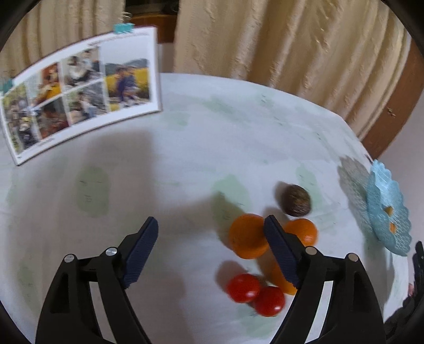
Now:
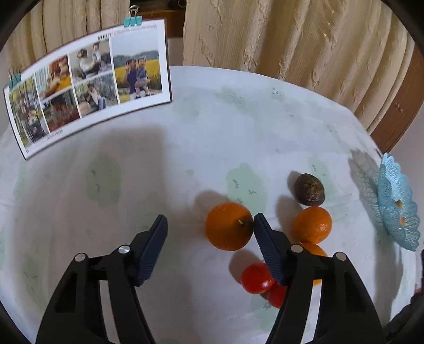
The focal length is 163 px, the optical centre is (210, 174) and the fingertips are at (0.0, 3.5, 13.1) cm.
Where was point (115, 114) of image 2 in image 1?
[104, 123]
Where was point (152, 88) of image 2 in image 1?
[141, 97]
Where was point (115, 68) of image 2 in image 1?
[106, 76]
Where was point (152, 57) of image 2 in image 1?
[141, 65]
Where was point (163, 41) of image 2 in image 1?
[153, 50]
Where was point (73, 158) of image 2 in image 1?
[64, 166]
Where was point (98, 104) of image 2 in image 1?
[88, 113]
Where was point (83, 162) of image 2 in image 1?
[74, 172]
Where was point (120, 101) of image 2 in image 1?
[109, 110]
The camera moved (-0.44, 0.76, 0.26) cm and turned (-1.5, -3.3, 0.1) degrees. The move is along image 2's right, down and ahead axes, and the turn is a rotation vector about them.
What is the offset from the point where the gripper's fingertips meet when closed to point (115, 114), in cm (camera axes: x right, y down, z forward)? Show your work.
Match in image 1: (104, 123)
Lens distortion: too large to triangulate
Depth by eye ≈ 20.6 cm
Right of the camera ≈ -14.4 cm
Down from the camera ≈ -9.1 cm
From the fingertips = (right, down, depth) - fingertips = (-14.4, -9.1, 20.6) - (0.0, 3.5, 13.1) = (-14.4, -12.6, 7.5) cm
Between the fingers? no
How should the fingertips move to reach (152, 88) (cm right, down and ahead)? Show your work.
Match in image 1: (141, 97)
Lens distortion: too large to triangulate
Depth by eye ≈ 21.1 cm
Right of the camera ≈ -8.7 cm
Down from the camera ≈ -13.0 cm
From the fingertips = (right, down, depth) - fingertips = (-8.7, -13.0, 21.1) - (0.0, 3.5, 13.1) = (-8.7, -16.5, 8.0) cm
Between the fingers? no
